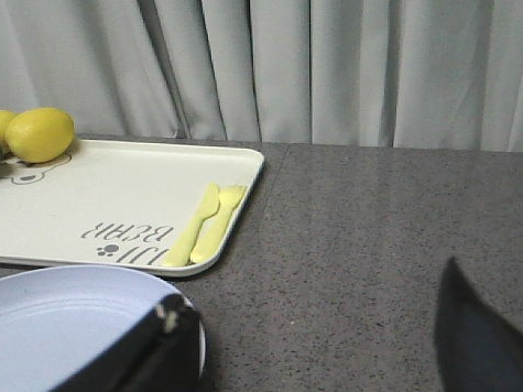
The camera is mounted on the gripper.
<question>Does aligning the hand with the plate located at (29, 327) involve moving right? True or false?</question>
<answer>false</answer>
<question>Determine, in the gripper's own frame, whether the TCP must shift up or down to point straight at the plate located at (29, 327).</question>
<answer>down</answer>
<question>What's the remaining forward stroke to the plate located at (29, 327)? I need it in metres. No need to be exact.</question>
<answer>approximately 0.25 metres</answer>
